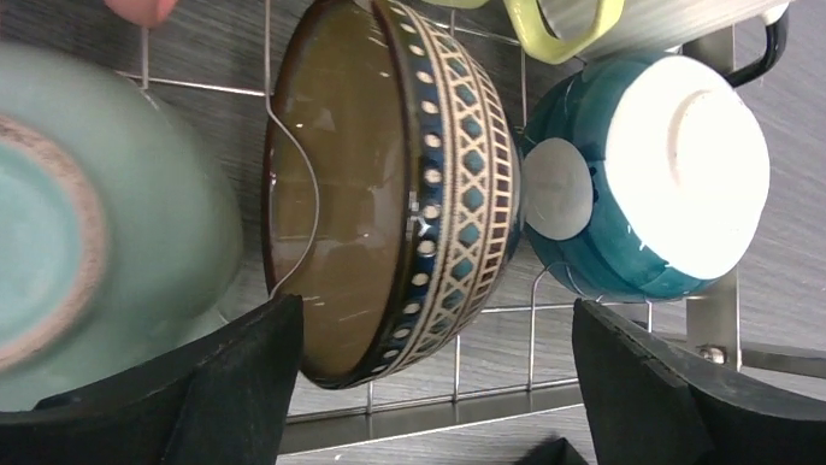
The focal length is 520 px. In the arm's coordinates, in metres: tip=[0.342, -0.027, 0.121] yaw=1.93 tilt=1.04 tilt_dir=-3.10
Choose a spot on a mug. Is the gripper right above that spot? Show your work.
Mug: at (642, 141)
Spot straight below the gripper: (436, 309)
Gap right in the picture ≈ 0.085 m
Gap up in the picture ≈ 0.061 m
Picture right, in the arm's axes = (cos(yaw), sin(yaw)) = (cos(1.93), sin(1.93)) = (-0.352, 0.936)
Picture up, in the arm's axes = (-sin(yaw), cos(yaw)) = (-0.936, -0.352)
Move = gap right × picture right + gap up × picture up = 0.085 × (-0.352, 0.936) + 0.061 × (-0.936, -0.352) = (-0.087, 0.058) m
Target = tip + move = (0.342, -0.027) + (-0.087, 0.058) = (0.255, 0.031) m
Length of the move = √((-0.087)² + 0.058²) = 0.105 m
Lined up (within 0.02 m)? 0.105 ≥ 0.02, so no
